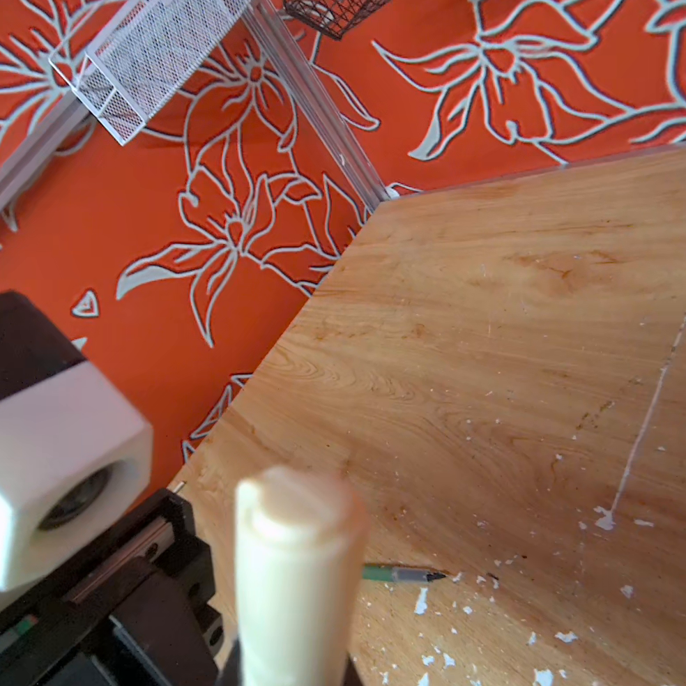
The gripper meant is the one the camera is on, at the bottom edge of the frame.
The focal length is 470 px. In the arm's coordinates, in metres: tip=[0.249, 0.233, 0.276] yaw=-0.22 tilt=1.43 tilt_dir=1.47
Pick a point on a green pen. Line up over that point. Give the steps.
Green pen: at (404, 575)
Where the gripper would land: below the picture
Offset right in the picture ≈ -0.080 m
Offset up in the picture ≈ 0.173 m
Picture right, in the arm's axes = (cos(yaw), sin(yaw)) = (cos(-0.22), sin(-0.22)) = (0.976, -0.218)
Picture up, in the arm's axes = (-sin(yaw), cos(yaw)) = (0.218, 0.976)
Move = offset right × picture right + offset up × picture up = -0.080 × (0.976, -0.218) + 0.173 × (0.218, 0.976) = (-0.040, 0.186) m
Goal = tip + move = (0.249, 0.233) + (-0.040, 0.186) = (0.209, 0.419) m
Length of the move = √((-0.040)² + 0.186²) = 0.190 m
Already lined up (within 0.02 m)? 0.190 ≥ 0.02, so no
